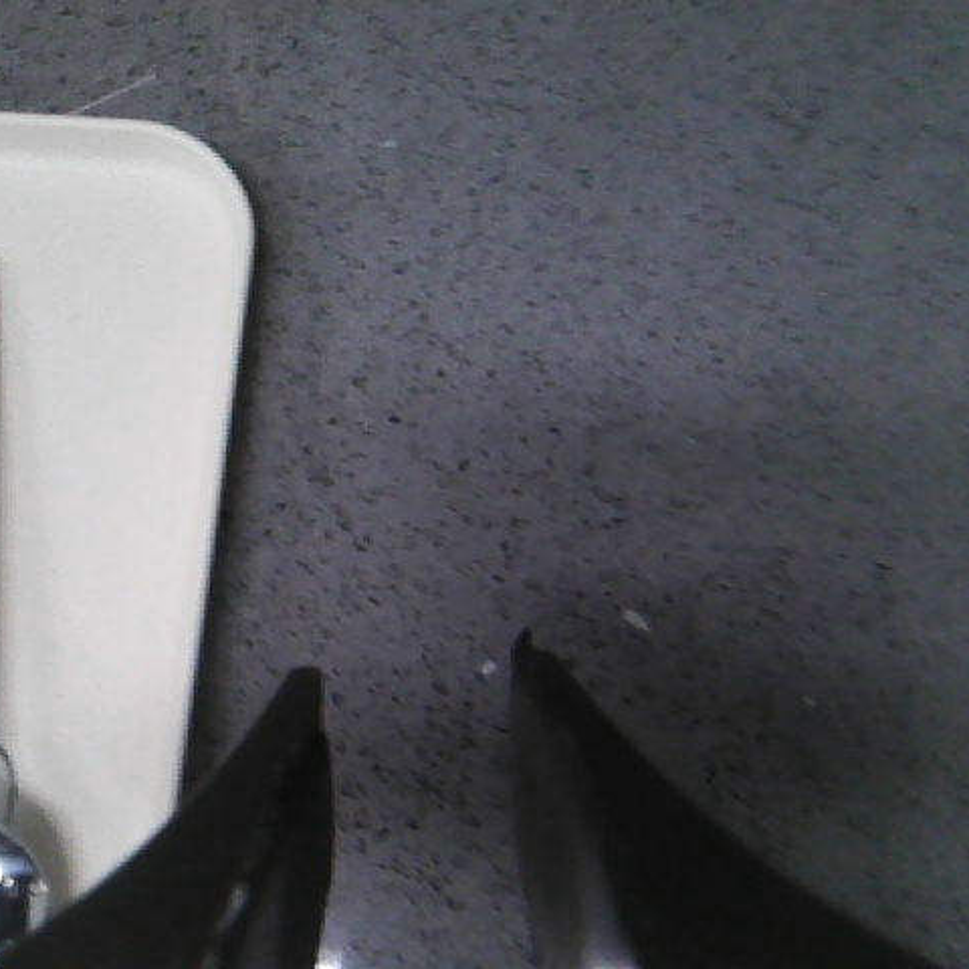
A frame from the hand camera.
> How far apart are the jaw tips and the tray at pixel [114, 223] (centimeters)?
19.5
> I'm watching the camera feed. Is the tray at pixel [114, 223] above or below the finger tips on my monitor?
above
